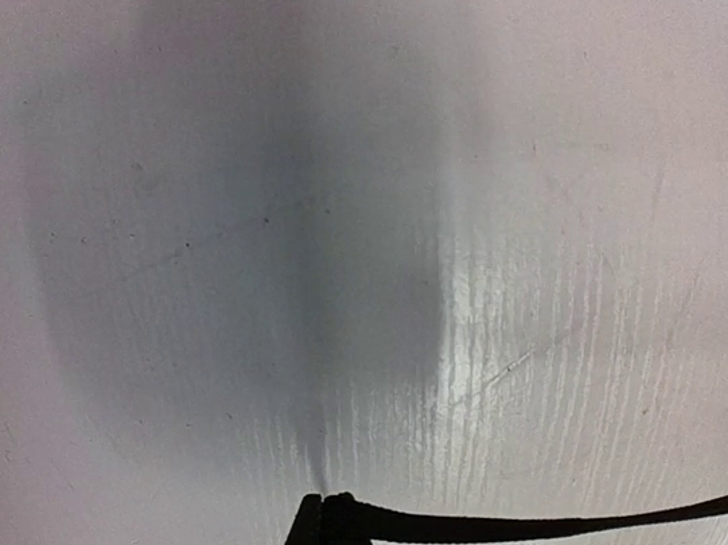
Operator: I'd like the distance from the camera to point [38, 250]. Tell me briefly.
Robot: Around 10.7 cm.
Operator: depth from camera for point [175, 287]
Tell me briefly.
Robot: About 11.0 cm.
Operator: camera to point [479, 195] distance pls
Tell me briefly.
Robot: Roughly 10.6 cm from the viewpoint.
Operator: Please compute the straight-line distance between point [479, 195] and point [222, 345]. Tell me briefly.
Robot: Looks like 7.5 cm.
